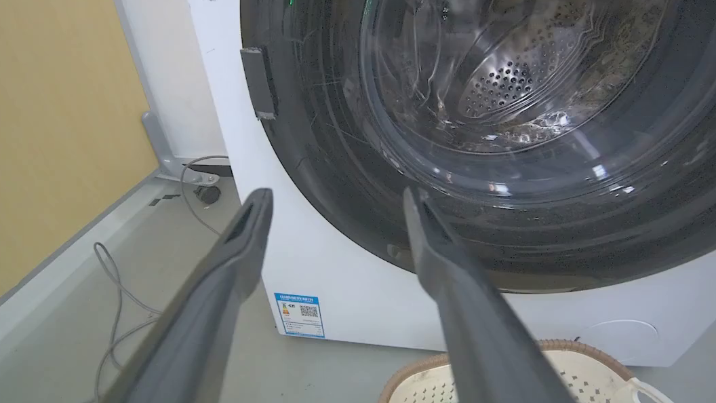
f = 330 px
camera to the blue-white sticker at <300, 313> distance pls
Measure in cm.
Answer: Looks like 53.0 centimeters.
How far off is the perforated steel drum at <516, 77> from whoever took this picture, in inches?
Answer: Around 12.9 inches.
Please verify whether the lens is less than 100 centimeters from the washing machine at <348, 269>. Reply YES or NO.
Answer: YES
